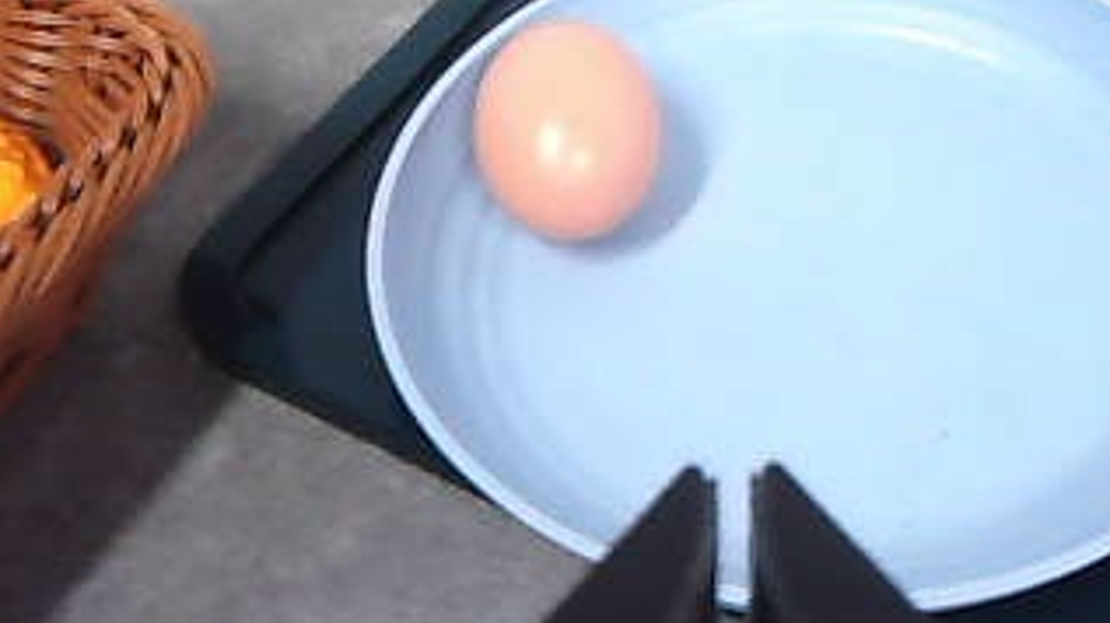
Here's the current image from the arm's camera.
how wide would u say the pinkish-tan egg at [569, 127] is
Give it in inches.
1.6 in
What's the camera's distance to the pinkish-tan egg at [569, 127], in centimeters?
34.6 cm
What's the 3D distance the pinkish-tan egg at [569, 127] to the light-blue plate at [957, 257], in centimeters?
9.4 cm
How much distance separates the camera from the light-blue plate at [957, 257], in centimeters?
36.3 cm
